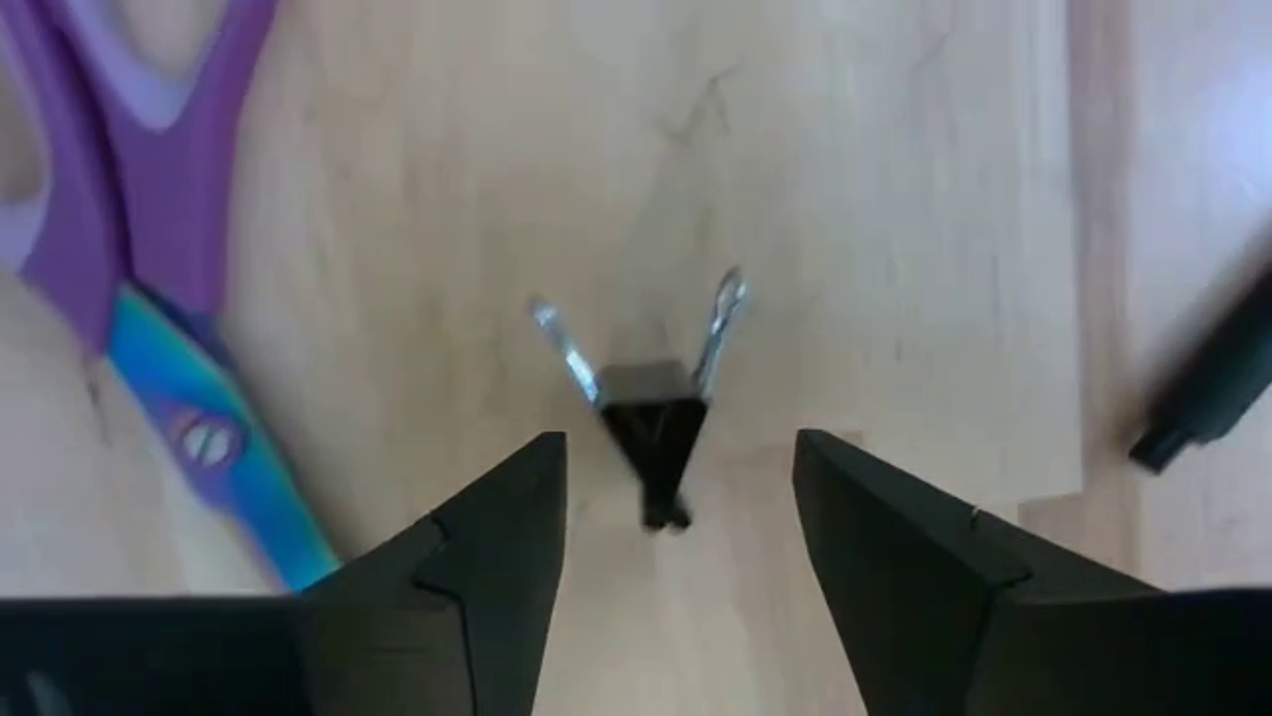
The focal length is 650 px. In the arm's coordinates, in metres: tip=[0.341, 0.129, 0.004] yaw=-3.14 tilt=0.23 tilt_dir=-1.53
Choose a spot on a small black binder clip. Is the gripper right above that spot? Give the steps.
Small black binder clip: pixel (646, 422)
Where the gripper would land: (693, 457)
Offset right in the image ≈ -0.009 m
Offset up in the image ≈ 0.007 m
Image right, in the arm's axes = (cos(yaw), sin(yaw)) = (cos(-3.14), sin(-3.14)) = (-1.000, -0.002)
Image up, in the arm's axes = (-sin(yaw), cos(yaw)) = (0.002, -1.000)
Move = offset right * image right + offset up * image up = -0.009 * (-1.000, -0.002) + 0.007 * (0.002, -1.000) = (0.009, -0.007) m
New position = tip + move = (0.341, 0.129) + (0.009, -0.007) = (0.350, 0.122) m
Distance to move = sqrt(0.009^2 + (-0.007)^2) = 0.011 m
Lined up (within 0.02 m)? 0.011 < 0.02, so yes
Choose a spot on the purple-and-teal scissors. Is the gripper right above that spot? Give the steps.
Purple-and-teal scissors: pixel (120, 259)
Where the gripper would land: (693, 457)
Offset right in the image ≈ -0.094 m
Offset up in the image ≈ 0.034 m
Image right, in the arm's axes = (cos(yaw), sin(yaw)) = (cos(-3.14), sin(-3.14)) = (-1.000, -0.002)
Image up, in the arm's axes = (-sin(yaw), cos(yaw)) = (0.002, -1.000)
Move = offset right * image right + offset up * image up = -0.094 * (-1.000, -0.002) + 0.034 * (0.002, -1.000) = (0.094, -0.034) m
New position = tip + move = (0.341, 0.129) + (0.094, -0.034) = (0.435, 0.095) m
Distance to move = sqrt(0.094^2 + (-0.034)^2) = 0.100 m
Lined up (within 0.02 m)? 0.100 >= 0.02, so no
